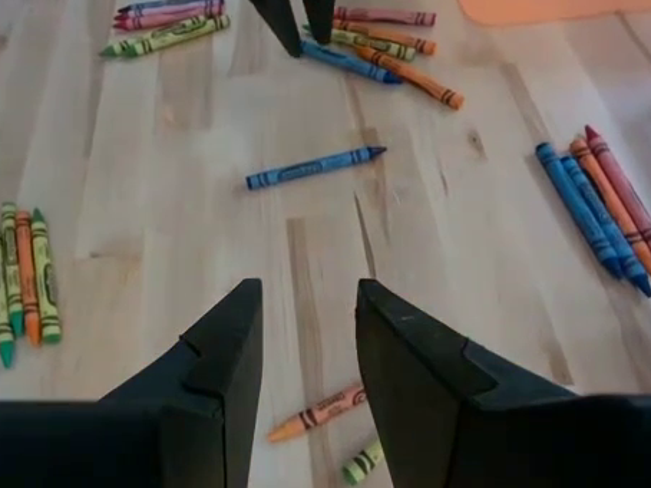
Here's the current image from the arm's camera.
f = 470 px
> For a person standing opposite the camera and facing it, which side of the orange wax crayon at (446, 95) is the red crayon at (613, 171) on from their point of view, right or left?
left
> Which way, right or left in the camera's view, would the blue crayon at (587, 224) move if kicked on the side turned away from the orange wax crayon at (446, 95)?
left
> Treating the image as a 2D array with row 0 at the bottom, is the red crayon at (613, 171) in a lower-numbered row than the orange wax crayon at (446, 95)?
yes
